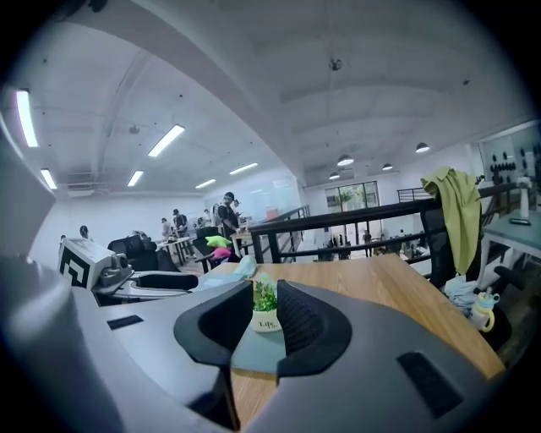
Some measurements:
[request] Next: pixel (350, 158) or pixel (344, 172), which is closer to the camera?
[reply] pixel (350, 158)
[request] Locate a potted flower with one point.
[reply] (265, 313)
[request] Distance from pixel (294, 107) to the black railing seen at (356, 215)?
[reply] 3.3 m
